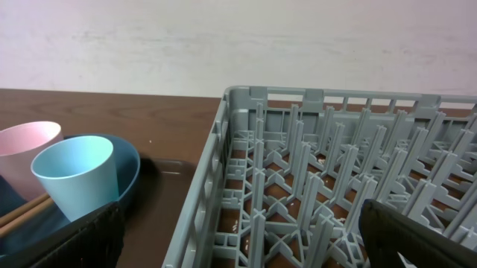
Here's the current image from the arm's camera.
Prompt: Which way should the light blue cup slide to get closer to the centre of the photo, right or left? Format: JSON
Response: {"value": "right"}

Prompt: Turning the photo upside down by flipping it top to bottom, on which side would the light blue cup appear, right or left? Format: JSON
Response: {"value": "left"}

